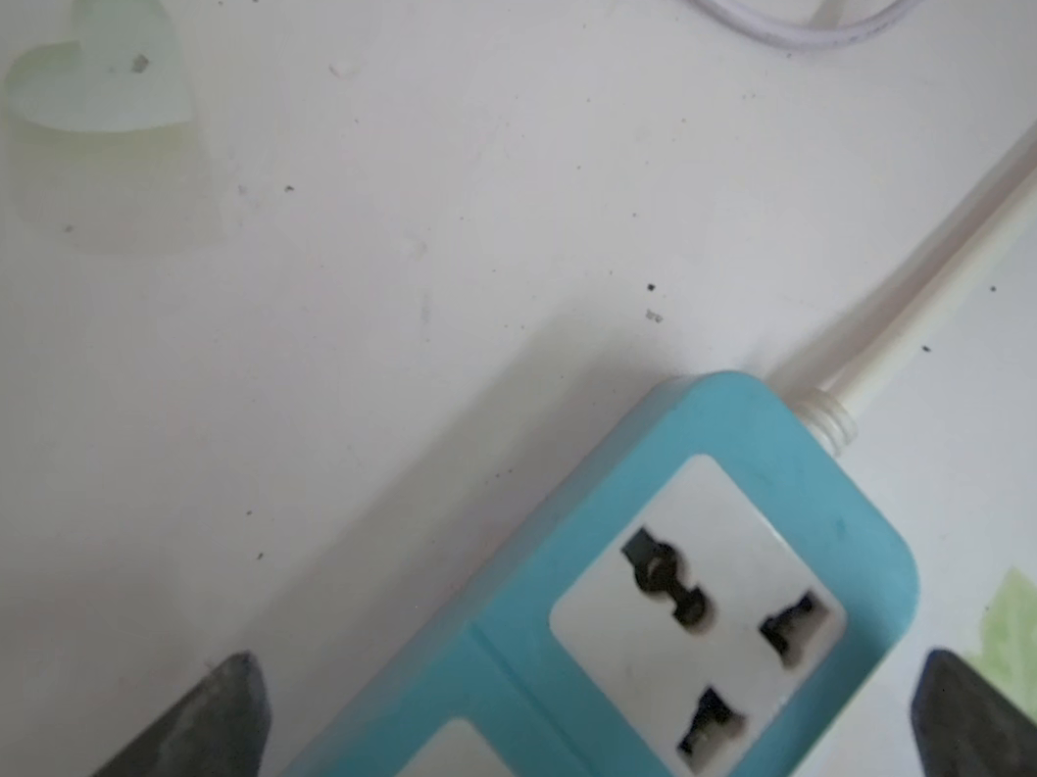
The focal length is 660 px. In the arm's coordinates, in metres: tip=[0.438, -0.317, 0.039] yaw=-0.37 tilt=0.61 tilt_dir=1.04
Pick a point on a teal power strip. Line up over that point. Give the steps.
Teal power strip: pixel (698, 628)
Spot straight below the gripper: (597, 683)
Offset right in the image ≈ 0.016 m
Offset up in the image ≈ 0.006 m
Image right, in the arm's axes = (cos(yaw), sin(yaw)) = (cos(-0.37), sin(-0.37)) = (0.932, -0.362)
Image up, in the arm's axes = (-sin(yaw), cos(yaw)) = (0.362, 0.932)
Move = offset right × image right + offset up × image up = 0.016 × (0.932, -0.362) + 0.006 × (0.362, 0.932) = (0.017, 0.000) m
Goal = tip + move = (0.438, -0.317) + (0.017, 0.000) = (0.455, -0.317) m
Length of the move = √(0.017² + 0.000²) = 0.017 m
Already lined up (within 0.02 m)? 0.017 < 0.02, so yes
